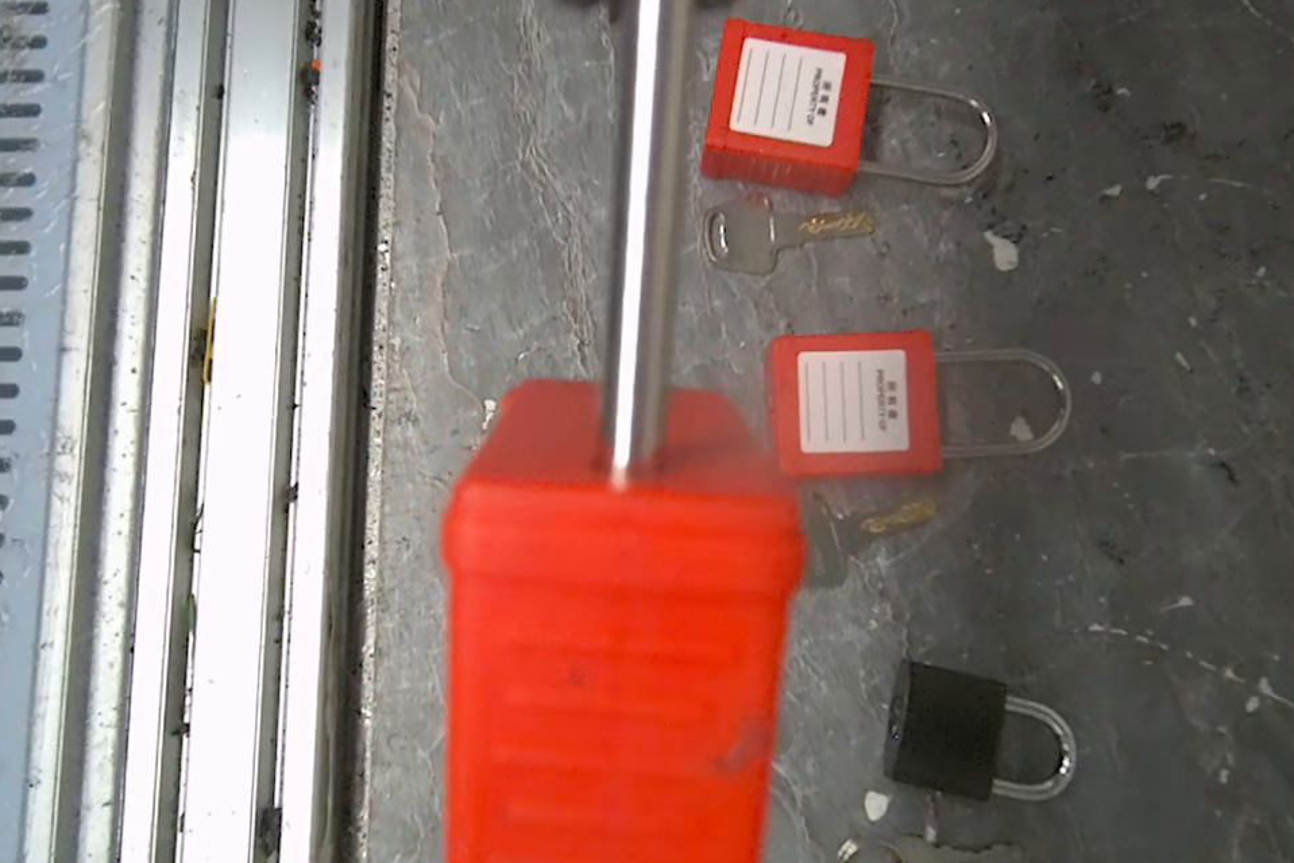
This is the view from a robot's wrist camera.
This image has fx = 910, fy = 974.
- wondering how long the small black padlock is
Answer in a sentence.
- Measured end to end, the small black padlock is approximately 2.3 inches.
